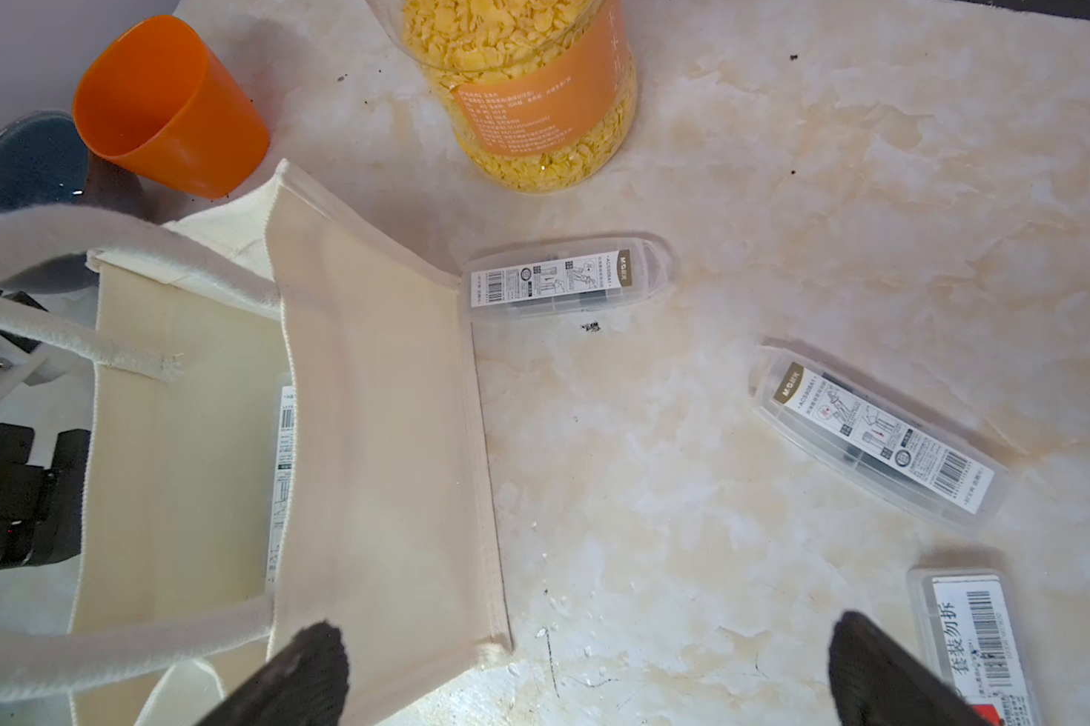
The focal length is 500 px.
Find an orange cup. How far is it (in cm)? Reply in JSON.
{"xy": [162, 62], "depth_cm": 41.2}
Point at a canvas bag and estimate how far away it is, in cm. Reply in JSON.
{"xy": [276, 284], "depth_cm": 21.3}
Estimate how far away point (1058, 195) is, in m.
0.31
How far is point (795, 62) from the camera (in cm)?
36.2
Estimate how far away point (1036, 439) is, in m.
0.28
